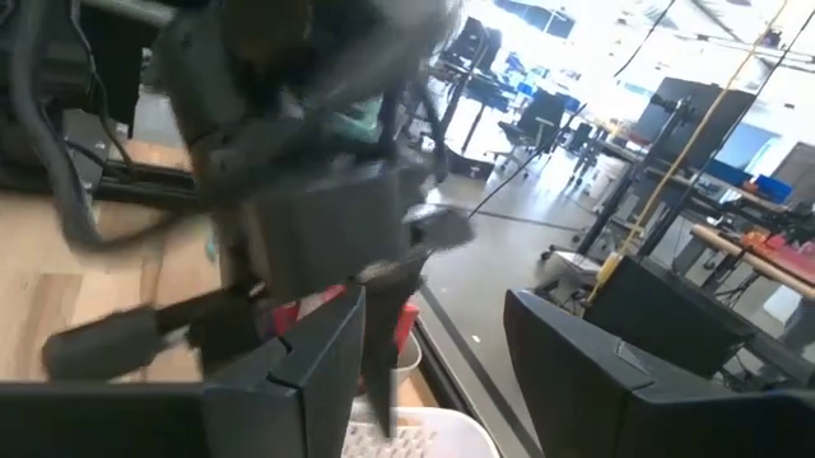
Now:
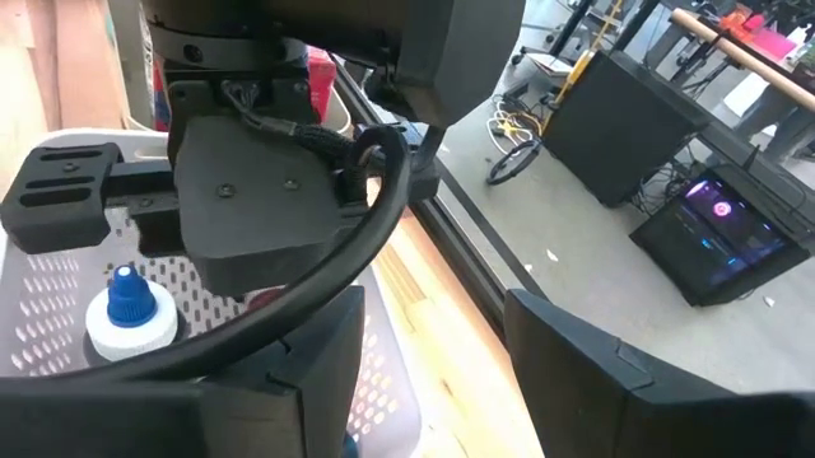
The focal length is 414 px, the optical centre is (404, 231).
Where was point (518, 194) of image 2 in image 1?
hidden
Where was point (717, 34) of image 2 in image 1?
[741, 250]
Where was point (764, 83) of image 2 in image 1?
[797, 296]
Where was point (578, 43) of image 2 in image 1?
[604, 244]
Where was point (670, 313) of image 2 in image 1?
out of view
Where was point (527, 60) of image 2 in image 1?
[556, 257]
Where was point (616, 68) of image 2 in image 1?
[646, 272]
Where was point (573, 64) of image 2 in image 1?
[602, 263]
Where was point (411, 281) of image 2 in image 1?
out of view
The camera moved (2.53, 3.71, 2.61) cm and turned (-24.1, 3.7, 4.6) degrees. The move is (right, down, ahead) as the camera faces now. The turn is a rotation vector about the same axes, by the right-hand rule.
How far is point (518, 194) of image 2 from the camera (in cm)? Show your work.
Same point in image 1: hidden, so can't triangulate
Depth by eye: about 200.7 cm
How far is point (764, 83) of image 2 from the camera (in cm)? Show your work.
Same point in image 1: (797, 296)
Lens distortion: small
With the camera's turn undone = (797, 296) rotated by (24.1, -3.7, -4.6) degrees = (760, 89)
Parallax in y = 89 - 83 = 6 px, too small to triangulate
Depth by eye: about 237.8 cm
